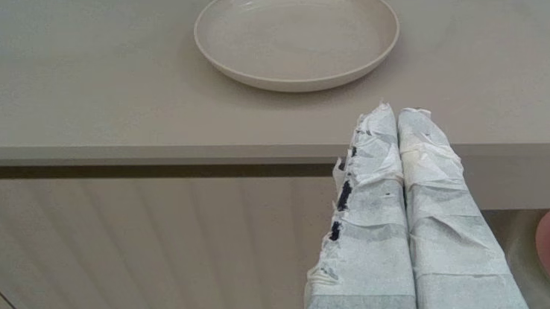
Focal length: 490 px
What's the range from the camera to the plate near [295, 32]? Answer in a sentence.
The plate near [295, 32] sits about 51.2 cm away.
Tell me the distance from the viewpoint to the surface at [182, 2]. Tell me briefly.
Close to 57.3 cm.
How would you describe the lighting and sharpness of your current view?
The light is soft and rather dim, and the image is slightly blurry.
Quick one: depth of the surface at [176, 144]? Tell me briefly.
Estimated at 41.1 cm.
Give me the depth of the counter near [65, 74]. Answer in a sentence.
The counter near [65, 74] sits about 49.1 cm away.
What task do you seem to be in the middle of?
I can't tell for certain, but I may be about to pick something up or put something down, as my gripper is empty and closed or nearly so.
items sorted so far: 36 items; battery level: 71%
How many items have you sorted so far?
I have sorted 36 items so far.
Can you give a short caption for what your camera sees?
A tape-wrapped gripper reaches toward a pale countertop with a shallow round dish on it.
